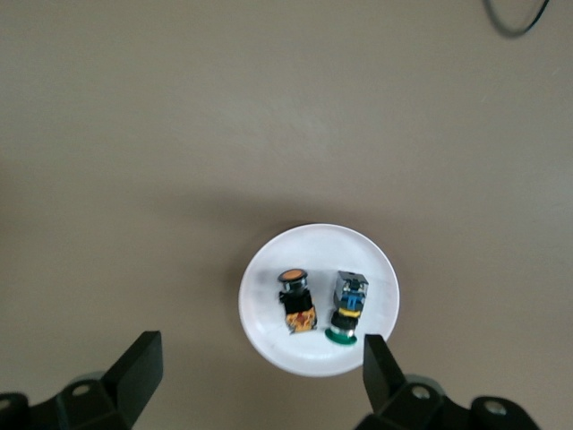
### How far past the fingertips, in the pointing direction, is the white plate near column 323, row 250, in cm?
24.3

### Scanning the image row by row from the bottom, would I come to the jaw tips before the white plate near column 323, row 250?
yes

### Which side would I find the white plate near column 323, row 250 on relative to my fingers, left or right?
right

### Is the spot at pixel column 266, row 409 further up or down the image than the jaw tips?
down

